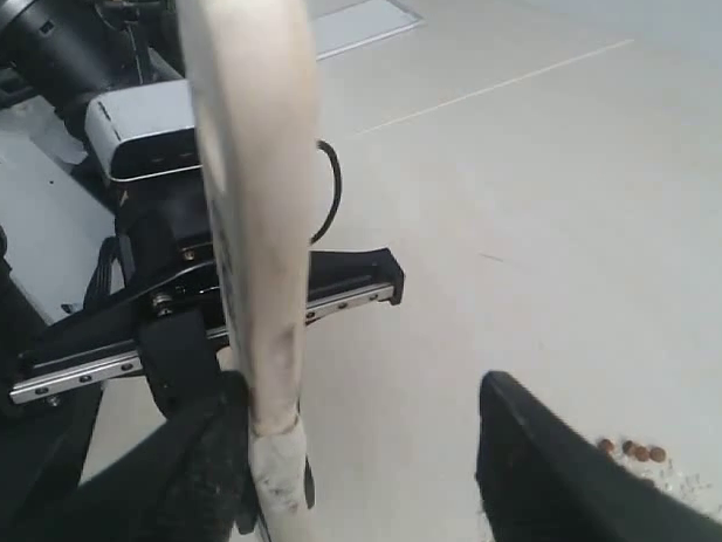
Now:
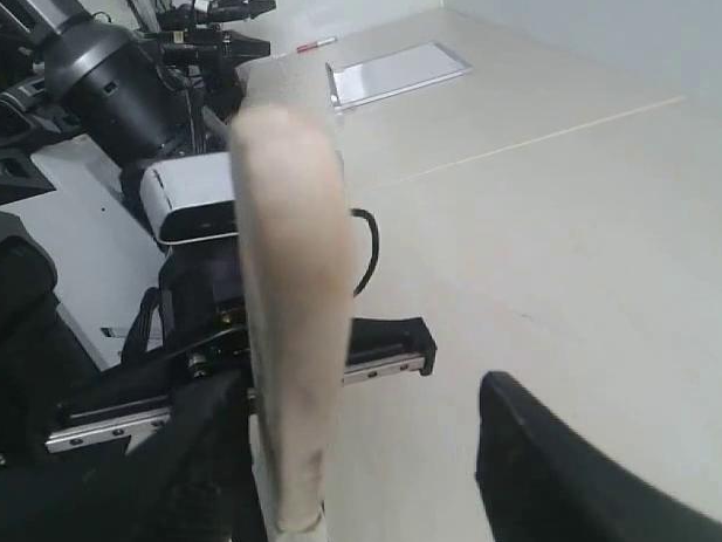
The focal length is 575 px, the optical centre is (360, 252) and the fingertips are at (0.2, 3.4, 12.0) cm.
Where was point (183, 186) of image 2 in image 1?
[130, 116]
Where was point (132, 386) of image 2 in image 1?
[97, 331]
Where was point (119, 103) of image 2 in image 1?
[58, 45]
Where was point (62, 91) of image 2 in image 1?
out of view
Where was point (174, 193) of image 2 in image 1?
[122, 124]
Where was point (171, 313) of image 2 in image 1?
[131, 256]
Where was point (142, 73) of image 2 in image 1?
[80, 10]
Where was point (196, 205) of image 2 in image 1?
[146, 135]
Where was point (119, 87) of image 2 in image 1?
[57, 27]
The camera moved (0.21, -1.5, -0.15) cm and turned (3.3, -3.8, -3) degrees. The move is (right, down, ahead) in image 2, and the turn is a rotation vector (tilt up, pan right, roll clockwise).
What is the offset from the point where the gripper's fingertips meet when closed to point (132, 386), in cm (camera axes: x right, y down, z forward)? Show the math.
Match in image 1: (97, 331)
Lens distortion: small
Without the rotation = (97, 331) rotated by (-3.3, 3.8, 3) degrees = (135, 350)
Parallax in y = 350 - 386 = -36 px
Pixels from centre = 350 - 252 = 98 px
Depth = (focal length * move down - pixels from centre * move ahead) / parallax = (575 * (-1.5) - 98 * (-0.15)) / (-36) = (-862.5 - (-14.7)) / (-36) = -847.8 / (-36) = 23.5 cm
Right of the camera = (x - centre x) * depth / focal length = (132 - 360) * 23.5 / 575 = -9.3 cm
Down from the camera = (y - centre y) * depth / focal length = (386 - 252) * 23.5 / 575 = 5.5 cm
From the fingertips = (right, down, depth) - fingertips = (-9.3, 5.5, 23.5) - (0.2, 3.4, 12.0) = (-9.5, 2.1, 11.5) cm
Between the fingers? no
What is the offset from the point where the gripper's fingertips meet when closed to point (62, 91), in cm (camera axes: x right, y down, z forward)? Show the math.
Match in image 1: out of view, so can't triangulate
Depth by eye ≈ 29.3 cm
Right of the camera ≈ -15.0 cm
Down from the camera ≈ -8.1 cm
From the fingertips = (right, down, depth) - fingertips = (-15.0, -8.1, 29.3) - (0.2, 3.4, 12.0) = (-15.2, -11.5, 17.3) cm
Between the fingers? no
